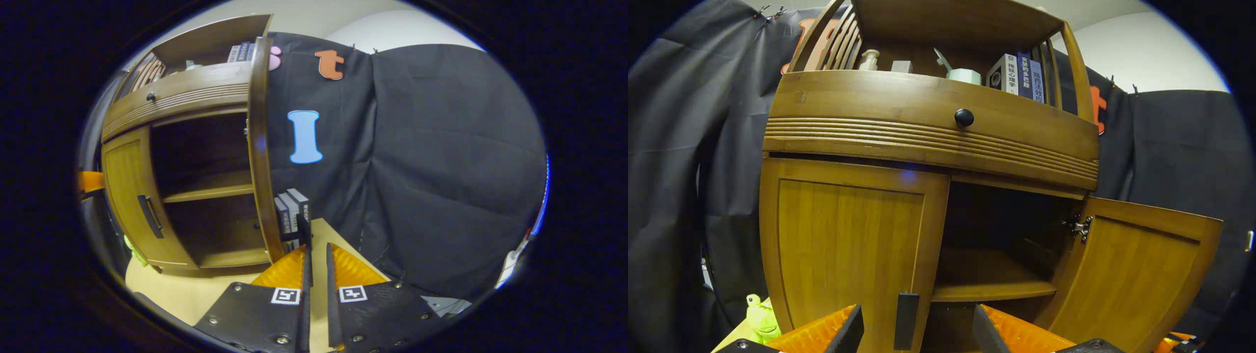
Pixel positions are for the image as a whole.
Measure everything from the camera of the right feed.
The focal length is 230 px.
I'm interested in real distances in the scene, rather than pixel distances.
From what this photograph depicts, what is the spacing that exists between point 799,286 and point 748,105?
0.707m

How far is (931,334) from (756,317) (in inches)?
18.69

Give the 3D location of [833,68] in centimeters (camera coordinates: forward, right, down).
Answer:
(48.5, -26.8, -33.5)

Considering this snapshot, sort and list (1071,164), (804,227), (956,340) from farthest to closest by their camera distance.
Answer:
(956,340), (1071,164), (804,227)

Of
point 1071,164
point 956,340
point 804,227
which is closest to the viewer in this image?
point 804,227

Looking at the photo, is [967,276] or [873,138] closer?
[873,138]

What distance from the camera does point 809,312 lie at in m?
0.261

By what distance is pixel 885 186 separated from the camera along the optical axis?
0.949 ft

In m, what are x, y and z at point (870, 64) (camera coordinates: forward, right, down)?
(0.494, -0.169, -0.330)

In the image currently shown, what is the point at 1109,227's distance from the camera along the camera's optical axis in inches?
12.08

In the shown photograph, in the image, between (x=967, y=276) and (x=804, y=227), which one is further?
(x=967, y=276)

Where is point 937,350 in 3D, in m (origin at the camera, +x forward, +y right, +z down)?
(0.416, 0.000, 0.494)

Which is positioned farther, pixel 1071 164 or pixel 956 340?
pixel 956 340

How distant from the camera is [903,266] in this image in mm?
298

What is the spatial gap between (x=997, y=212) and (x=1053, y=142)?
46.5 centimetres

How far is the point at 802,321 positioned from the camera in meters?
0.258

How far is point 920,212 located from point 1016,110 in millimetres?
229

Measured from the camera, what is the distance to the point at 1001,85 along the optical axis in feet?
1.719

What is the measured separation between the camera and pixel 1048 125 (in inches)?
13.46

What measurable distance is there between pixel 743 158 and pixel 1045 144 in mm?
814

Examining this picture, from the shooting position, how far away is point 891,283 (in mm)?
294

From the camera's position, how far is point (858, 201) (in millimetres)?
283

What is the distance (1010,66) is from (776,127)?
21.01 inches
